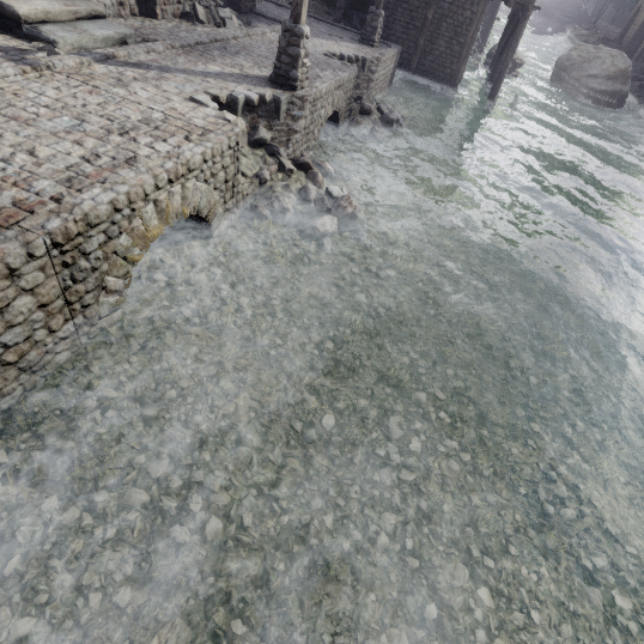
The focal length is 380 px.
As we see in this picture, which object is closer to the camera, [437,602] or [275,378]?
[437,602]

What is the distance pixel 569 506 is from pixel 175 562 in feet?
18.0

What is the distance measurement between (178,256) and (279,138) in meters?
4.59

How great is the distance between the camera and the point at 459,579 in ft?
14.5

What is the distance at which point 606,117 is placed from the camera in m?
29.7

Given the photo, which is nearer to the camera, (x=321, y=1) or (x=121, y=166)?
(x=121, y=166)

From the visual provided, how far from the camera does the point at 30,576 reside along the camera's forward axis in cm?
355

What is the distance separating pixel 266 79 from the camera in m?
10.2

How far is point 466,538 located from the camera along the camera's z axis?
4.82 meters

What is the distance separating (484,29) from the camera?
36930mm

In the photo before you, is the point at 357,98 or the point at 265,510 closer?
the point at 265,510

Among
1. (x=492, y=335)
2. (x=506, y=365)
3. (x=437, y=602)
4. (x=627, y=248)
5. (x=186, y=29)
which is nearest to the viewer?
(x=437, y=602)

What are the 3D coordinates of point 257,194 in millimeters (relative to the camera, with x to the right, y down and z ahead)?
(-1413, -2851, 8894)

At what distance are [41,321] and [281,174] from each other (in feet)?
20.9

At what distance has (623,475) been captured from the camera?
6129 mm

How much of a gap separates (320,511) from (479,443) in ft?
9.54

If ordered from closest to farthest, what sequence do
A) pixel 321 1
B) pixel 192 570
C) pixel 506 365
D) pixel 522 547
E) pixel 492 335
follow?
pixel 192 570 → pixel 522 547 → pixel 506 365 → pixel 492 335 → pixel 321 1

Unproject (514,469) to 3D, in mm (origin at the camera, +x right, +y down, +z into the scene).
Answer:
(3030, 2330, 5750)

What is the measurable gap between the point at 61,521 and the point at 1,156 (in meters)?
4.54

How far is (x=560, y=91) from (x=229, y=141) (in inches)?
1519

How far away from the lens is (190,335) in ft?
19.5

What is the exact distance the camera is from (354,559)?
434cm

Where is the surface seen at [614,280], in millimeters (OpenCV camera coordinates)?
(8904, -1239, 11225)
